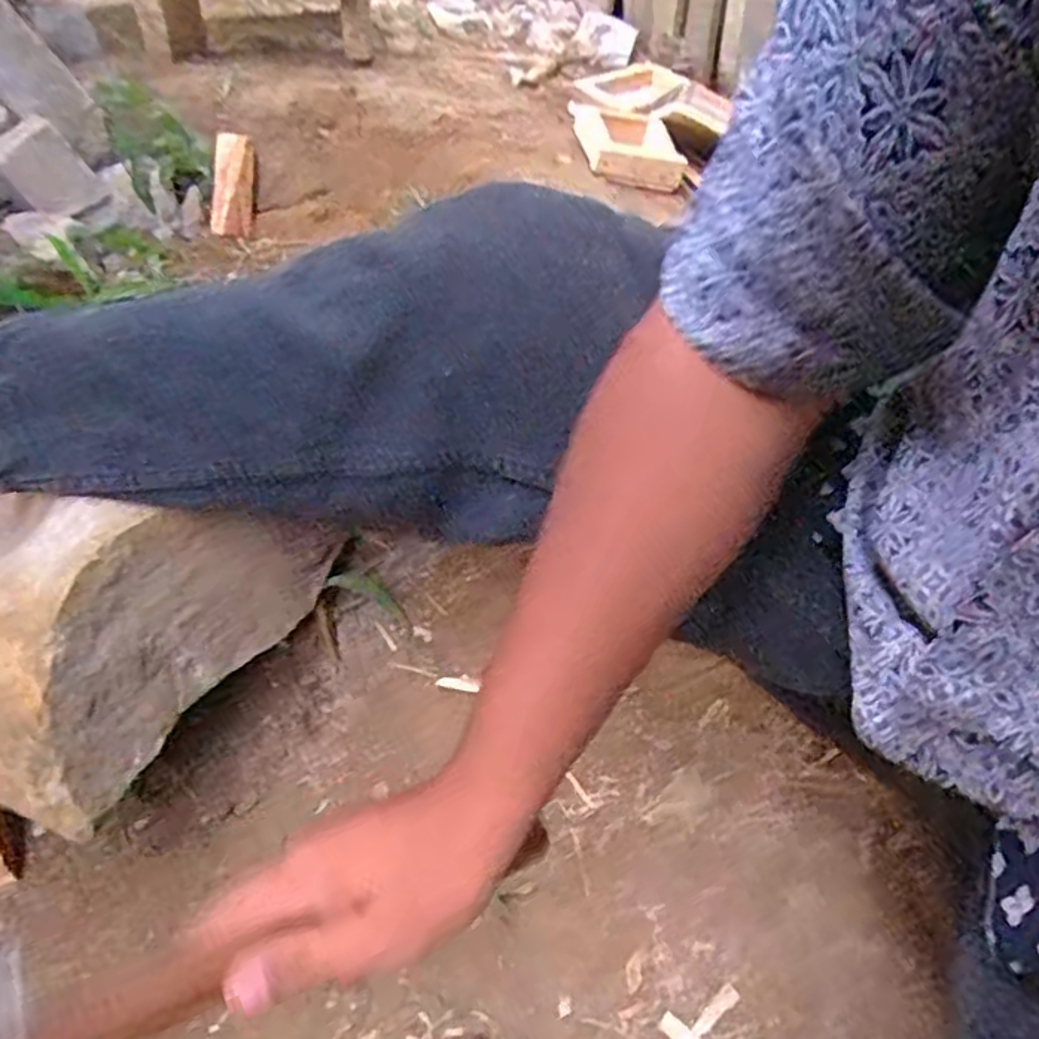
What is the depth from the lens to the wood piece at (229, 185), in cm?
102.7
